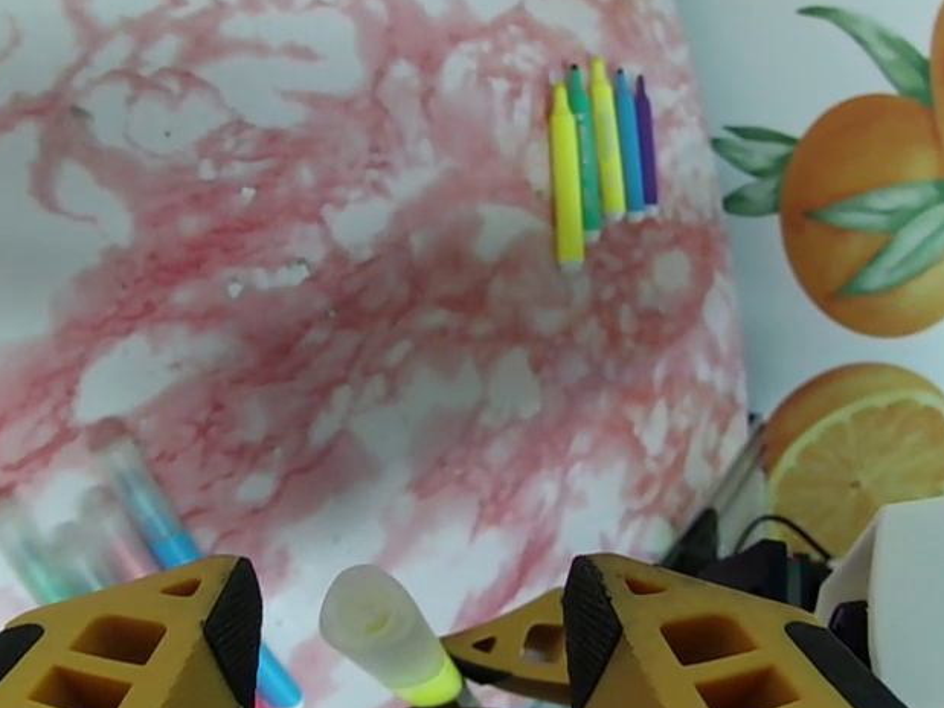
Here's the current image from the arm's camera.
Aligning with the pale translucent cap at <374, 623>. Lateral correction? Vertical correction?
9 mm to the left and 15 mm down
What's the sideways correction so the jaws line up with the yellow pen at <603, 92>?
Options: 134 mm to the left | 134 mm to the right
134 mm to the right
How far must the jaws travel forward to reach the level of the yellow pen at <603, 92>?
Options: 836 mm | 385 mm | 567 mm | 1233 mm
385 mm
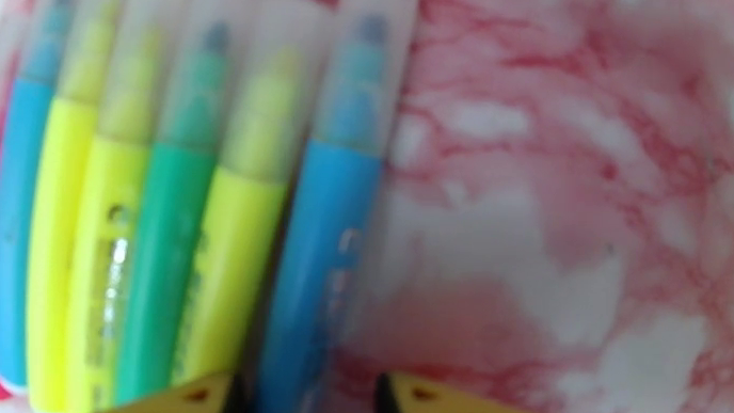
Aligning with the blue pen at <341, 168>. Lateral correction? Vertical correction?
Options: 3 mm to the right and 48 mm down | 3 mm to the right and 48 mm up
3 mm to the right and 48 mm up
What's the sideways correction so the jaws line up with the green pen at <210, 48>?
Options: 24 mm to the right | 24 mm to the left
24 mm to the left
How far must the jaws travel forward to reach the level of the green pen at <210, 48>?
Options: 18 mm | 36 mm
36 mm
